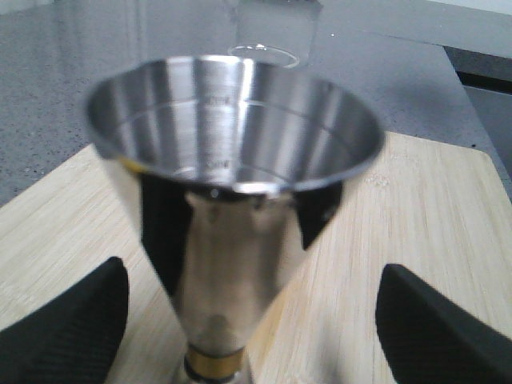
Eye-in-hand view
The along-axis distance from the fingertips to the jigger at pixel (230, 152) works out to 15 mm.
To line the gripper up with the jigger at pixel (230, 152) in its own frame, it must move 37 mm up.
To grasp the cutting board at pixel (429, 210), the jaws have to slide right.
To be level with the cutting board at pixel (429, 210), the gripper must still advance 126 mm.
